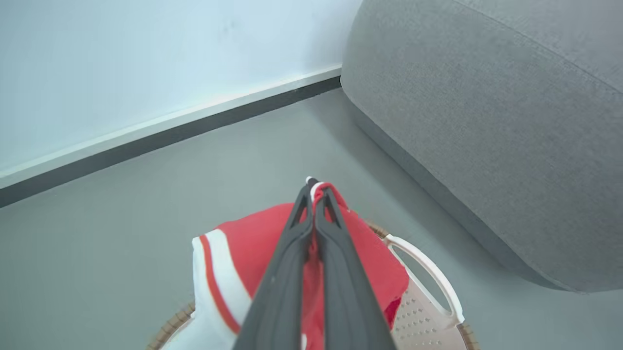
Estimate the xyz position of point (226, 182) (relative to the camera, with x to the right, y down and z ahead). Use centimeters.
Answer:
(-17.2, -0.5, 46.1)

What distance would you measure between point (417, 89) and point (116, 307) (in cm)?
55.2

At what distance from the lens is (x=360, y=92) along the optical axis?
44.9 cm

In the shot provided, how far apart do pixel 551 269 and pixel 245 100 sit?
602mm

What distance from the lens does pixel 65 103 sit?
33.8 cm

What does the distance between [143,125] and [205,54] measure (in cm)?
17.6

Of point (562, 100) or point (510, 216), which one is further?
point (510, 216)

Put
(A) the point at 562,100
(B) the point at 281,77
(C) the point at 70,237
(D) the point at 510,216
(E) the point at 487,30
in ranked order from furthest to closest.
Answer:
(B) the point at 281,77 > (C) the point at 70,237 > (D) the point at 510,216 > (E) the point at 487,30 > (A) the point at 562,100

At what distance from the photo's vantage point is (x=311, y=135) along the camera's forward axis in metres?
0.559

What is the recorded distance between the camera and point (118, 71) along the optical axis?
352mm

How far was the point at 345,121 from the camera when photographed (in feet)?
1.949

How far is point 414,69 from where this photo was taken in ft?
1.132

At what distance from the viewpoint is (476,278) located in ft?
1.343

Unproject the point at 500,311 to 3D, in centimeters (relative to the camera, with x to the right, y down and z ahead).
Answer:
(31.6, 21.5, 38.0)

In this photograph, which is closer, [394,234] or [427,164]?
[427,164]

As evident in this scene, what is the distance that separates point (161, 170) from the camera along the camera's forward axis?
0.458 meters

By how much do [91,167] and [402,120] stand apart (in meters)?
0.582

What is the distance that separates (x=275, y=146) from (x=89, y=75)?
33.0cm

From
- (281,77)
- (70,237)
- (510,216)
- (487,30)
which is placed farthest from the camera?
(281,77)

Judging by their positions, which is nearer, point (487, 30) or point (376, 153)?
point (487, 30)

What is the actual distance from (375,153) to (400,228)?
0.184 meters

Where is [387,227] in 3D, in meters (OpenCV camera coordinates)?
(0.142, 0.081, 0.448)

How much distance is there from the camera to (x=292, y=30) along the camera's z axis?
47.0 centimetres
